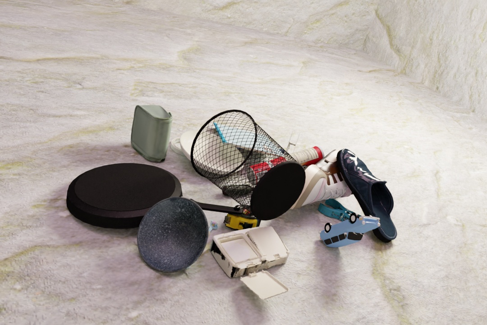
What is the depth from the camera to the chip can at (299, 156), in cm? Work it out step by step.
Opposite edges: (247, 176), (321, 151)
Real span across the line of sight ≈ 20.8 cm
Span in the image = √((321 - 247)² + (176 - 151)²) = 78 px
Focal length ≈ 410 px
Depth = focal length × real span / span in the image = 410 × 20.8 / 78 = 109.3 cm
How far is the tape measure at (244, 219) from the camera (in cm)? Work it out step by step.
Opposite edges: (225, 225), (259, 220)
Real span across the line of sight ≈ 7.7 cm
Span in the image = √((259 - 225)² + (225 - 220)²) = 34 px
Depth = focal length × real span / span in the image = 410 × 7.7 / 34 = 92.9 cm
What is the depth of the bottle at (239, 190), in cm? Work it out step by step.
Opposite edges: (222, 191), (253, 188)
Real span across the line of sight ≈ 7.8 cm
Span in the image = √((253 - 222)² + (191 - 188)²) = 31 px
Depth = focal length × real span / span in the image = 410 × 7.8 / 31 = 103.2 cm
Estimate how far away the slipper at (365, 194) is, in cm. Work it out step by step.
Opposite edges: (344, 149), (394, 239)
Real span across the line of sight ≈ 26.3 cm
Span in the image = √((394 - 344)² + (239 - 149)²) = 103 px
Depth = focal length × real span / span in the image = 410 × 26.3 / 103 = 104.7 cm
